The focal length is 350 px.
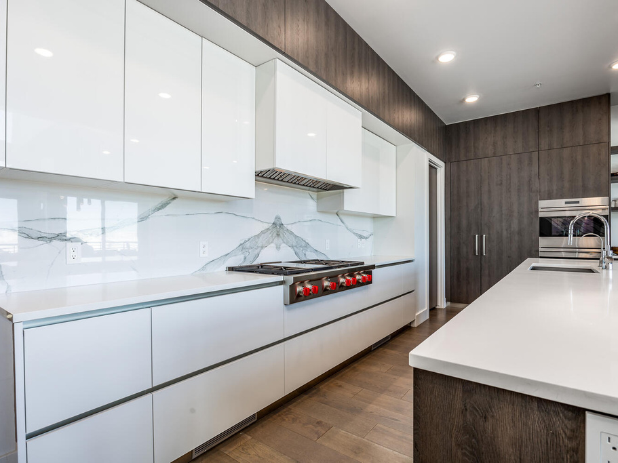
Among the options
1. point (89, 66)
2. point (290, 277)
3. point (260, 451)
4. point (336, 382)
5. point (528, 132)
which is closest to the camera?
point (89, 66)

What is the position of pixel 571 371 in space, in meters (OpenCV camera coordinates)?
(0.48, 0.25, 0.63)

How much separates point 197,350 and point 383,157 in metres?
3.12

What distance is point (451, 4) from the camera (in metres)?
2.59

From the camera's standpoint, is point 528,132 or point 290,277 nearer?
point 290,277

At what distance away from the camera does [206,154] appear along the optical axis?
6.31 ft

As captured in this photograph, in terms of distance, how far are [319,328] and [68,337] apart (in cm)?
155

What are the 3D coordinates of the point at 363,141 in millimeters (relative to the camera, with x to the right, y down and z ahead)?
(569, -934, 3604)

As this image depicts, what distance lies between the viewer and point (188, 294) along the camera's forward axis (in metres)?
1.56

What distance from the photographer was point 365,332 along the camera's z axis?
300cm

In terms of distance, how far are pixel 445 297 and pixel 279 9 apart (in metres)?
4.42

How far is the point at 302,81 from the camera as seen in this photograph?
7.87 ft

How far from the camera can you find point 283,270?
2.27 m

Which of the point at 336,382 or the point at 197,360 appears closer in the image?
the point at 197,360

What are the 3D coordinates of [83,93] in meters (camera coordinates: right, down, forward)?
(-0.92, -0.57, 1.42)

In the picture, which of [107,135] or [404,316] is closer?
[107,135]

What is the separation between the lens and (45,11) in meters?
1.31

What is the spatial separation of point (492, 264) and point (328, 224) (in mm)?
2779

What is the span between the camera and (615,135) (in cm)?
461

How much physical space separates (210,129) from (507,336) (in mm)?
1722

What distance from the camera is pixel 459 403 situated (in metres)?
0.71

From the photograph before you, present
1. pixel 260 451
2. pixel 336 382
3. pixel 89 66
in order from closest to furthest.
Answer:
pixel 89 66 < pixel 260 451 < pixel 336 382

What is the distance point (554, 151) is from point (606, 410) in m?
4.91
